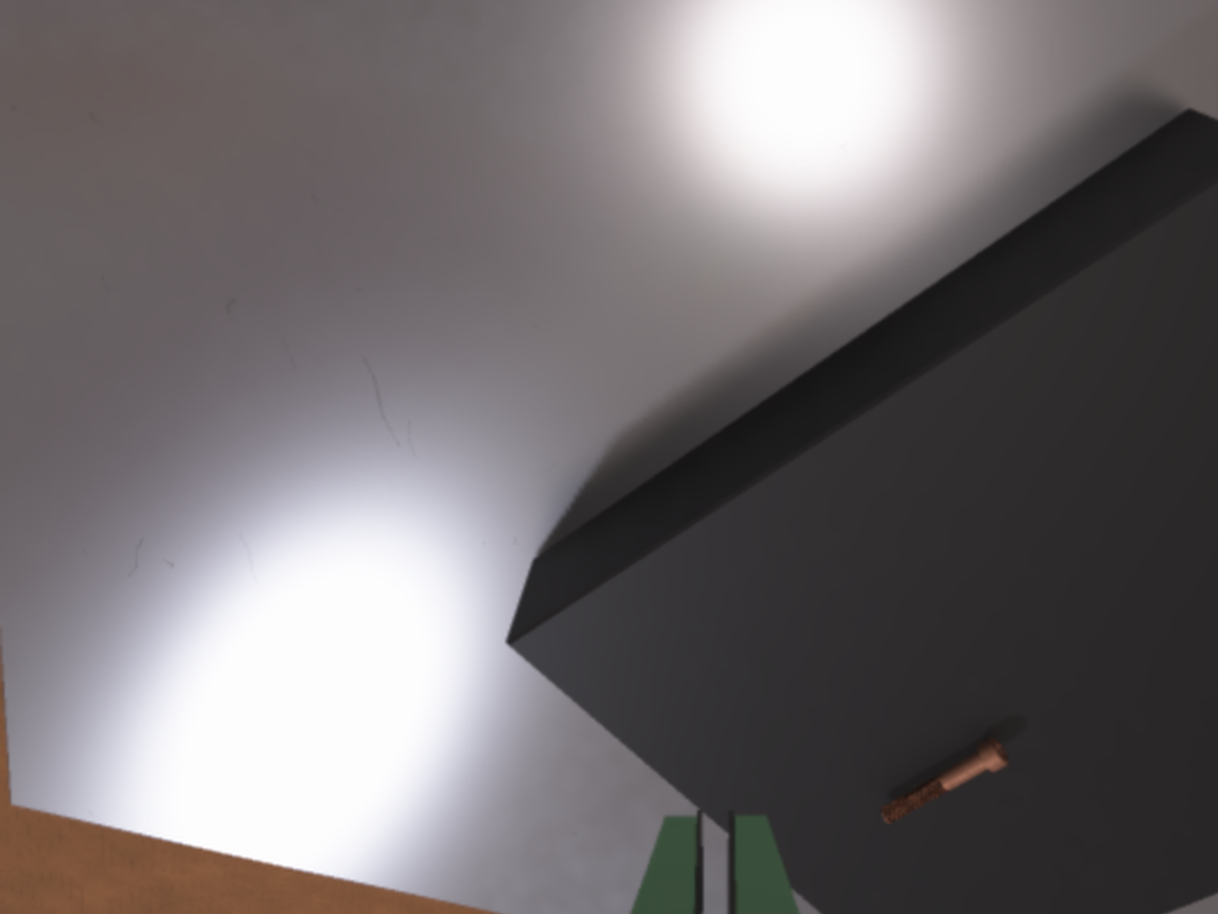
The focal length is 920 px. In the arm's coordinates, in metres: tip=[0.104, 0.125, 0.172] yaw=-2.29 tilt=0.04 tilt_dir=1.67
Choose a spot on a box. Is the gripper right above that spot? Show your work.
Box: pixel (1043, 578)
Going straight down, the gripper lands at: (729, 412)
Gap right in the image ≈ 0.062 m
Gap up in the image ≈ -0.020 m
Image right, in the arm's axes = (cos(yaw), sin(yaw)) = (cos(-2.29), sin(-2.29)) = (-0.659, -0.752)
Image up, in the arm's axes = (-sin(yaw), cos(yaw)) = (0.752, -0.659)
Move = gap right × image right + gap up × image up = 0.062 × (-0.659, -0.752) + (-0.020) × (0.752, -0.659) = (-0.056, -0.033) m
Target = tip + move = (0.104, 0.125) + (-0.056, -0.033) = (0.048, 0.092) m
Length of the move = √((-0.056)² + (-0.033)²) = 0.065 m
Lined up (within 0.02 m)? 0.065 ≥ 0.02, so no
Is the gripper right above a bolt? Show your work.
Bolt: pixel (948, 779)
Going straight down, the gripper lands at: (729, 412)
Gap right in the image ≈ 0.050 m
Gap up in the image ≈ -0.072 m
Image right, in the arm's axes = (cos(yaw), sin(yaw)) = (cos(-2.29), sin(-2.29)) = (-0.659, -0.752)
Image up, in the arm's axes = (-sin(yaw), cos(yaw)) = (0.752, -0.659)
Move = gap right × image right + gap up × image up = 0.050 × (-0.659, -0.752) + (-0.072) × (0.752, -0.659) = (-0.087, 0.010) m
Target = tip + move = (0.104, 0.125) + (-0.087, 0.010) = (0.017, 0.135) m
Length of the move = √((-0.087)² + 0.010²) = 0.088 m
Lined up (within 0.02 m)? 0.088 ≥ 0.02, so no
